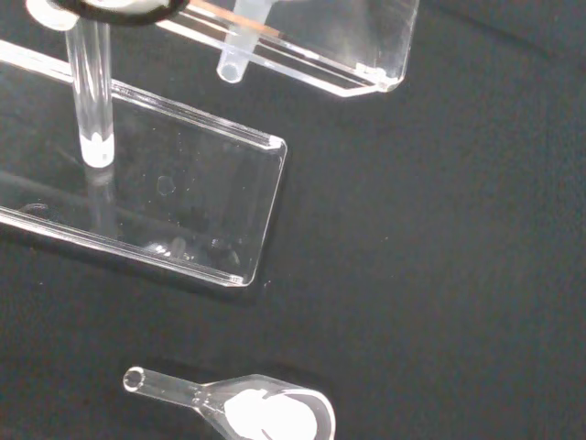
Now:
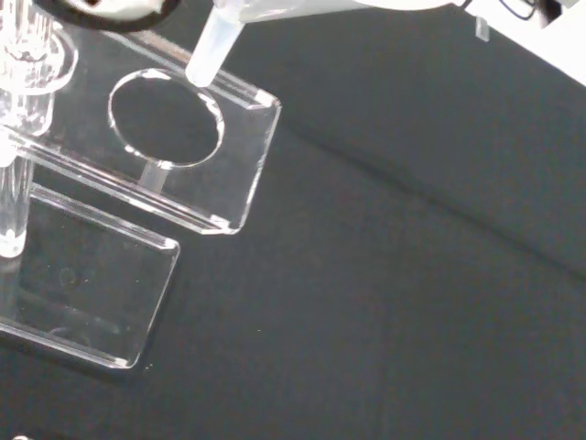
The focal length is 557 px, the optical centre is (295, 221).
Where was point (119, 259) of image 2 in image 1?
[220, 163]
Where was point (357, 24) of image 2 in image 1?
out of view
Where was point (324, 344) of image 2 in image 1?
[466, 248]
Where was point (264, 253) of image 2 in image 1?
[384, 146]
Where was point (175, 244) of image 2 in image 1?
[281, 142]
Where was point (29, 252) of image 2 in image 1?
[121, 160]
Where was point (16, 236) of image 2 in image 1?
[103, 140]
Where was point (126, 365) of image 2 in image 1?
[243, 282]
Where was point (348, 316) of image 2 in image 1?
[492, 215]
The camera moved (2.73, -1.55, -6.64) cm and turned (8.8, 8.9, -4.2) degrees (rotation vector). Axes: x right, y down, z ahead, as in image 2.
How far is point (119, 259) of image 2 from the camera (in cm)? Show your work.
Same point in image 1: (220, 163)
Lens distortion: small
With the camera's turn undone = (220, 163) rotated by (-8.8, -8.9, 4.2) degrees = (131, 240)
Parallax in y = 240 - 259 = -19 px
Pixels from centre = 240 - 221 = 19 px
Depth = (focal length * move down - pixels from centre * move ahead) / parallax = (557 * (-1.55) - 19 * (-6.64)) / (-19) = (-863.35 - (-126.16)) / (-19) = -737.19 / (-19) = 38.8 cm
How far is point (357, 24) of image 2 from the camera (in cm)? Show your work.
Same point in image 1: out of view, so can't triangulate
Estimated depth: about 63.0 cm
